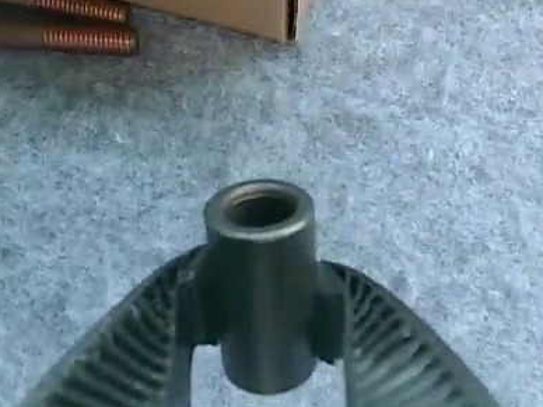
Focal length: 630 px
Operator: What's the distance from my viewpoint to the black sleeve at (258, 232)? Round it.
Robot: I'd say 10 centimeters.
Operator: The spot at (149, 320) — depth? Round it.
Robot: The depth is 11 centimeters.
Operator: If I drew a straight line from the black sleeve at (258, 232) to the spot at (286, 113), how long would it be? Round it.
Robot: About 11 centimeters.
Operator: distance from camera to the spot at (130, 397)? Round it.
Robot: I'd say 9 centimeters.
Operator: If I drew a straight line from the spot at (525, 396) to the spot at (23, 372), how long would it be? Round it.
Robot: roughly 14 centimeters
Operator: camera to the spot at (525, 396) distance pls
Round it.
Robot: That's 18 centimeters.
